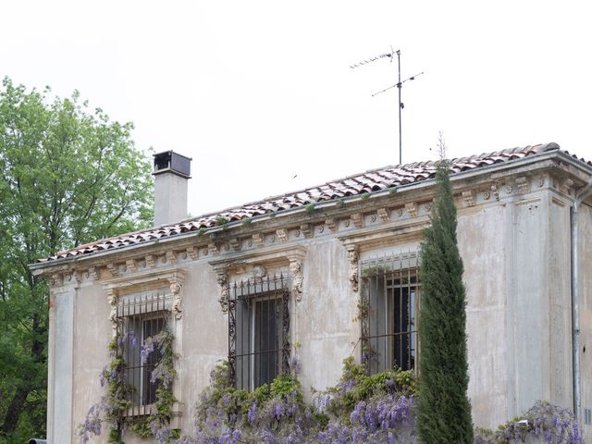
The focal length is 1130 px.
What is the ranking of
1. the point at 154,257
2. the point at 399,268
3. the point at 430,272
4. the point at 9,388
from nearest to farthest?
the point at 430,272 → the point at 399,268 → the point at 154,257 → the point at 9,388

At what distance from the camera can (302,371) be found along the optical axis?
15.7m

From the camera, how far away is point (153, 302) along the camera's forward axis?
17.8 metres

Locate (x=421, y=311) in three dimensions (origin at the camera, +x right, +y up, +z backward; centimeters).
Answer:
(139, -99, -1249)

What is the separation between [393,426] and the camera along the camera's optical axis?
14.2m

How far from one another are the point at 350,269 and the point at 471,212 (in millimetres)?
2056

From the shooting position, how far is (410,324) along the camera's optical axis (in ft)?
48.3

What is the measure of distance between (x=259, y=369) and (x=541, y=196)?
17.0ft

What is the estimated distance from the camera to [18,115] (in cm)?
2870

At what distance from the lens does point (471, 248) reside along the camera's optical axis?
14.1m

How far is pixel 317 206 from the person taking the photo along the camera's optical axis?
15.5 meters

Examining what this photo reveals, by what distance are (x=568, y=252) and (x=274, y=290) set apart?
439cm

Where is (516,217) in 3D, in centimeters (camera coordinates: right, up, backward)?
(267, 5, -1366)

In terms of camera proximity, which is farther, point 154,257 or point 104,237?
point 104,237

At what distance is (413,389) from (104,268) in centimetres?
656

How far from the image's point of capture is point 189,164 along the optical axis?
69.1 ft

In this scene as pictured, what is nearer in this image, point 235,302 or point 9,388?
point 235,302

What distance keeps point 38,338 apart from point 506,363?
16.2 m

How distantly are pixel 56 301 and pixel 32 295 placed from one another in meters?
8.23

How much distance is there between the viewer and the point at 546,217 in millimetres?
13383

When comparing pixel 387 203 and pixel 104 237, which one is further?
pixel 104 237

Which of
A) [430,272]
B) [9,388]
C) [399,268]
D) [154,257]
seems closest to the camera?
[430,272]

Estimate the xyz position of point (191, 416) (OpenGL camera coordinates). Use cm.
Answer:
(-158, -292, -1695)
